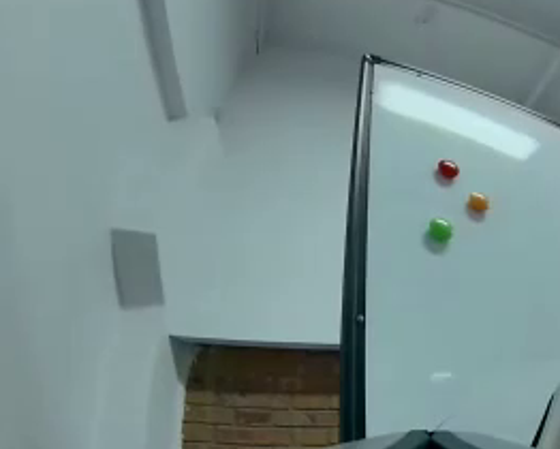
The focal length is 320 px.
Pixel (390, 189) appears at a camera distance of 14 in.
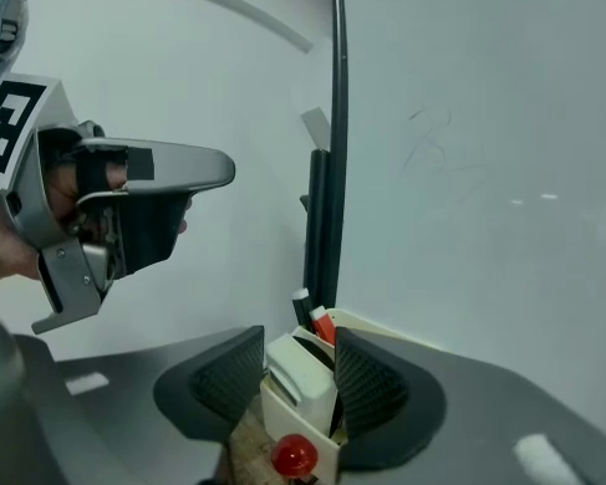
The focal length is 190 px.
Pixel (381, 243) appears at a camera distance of 6 in.
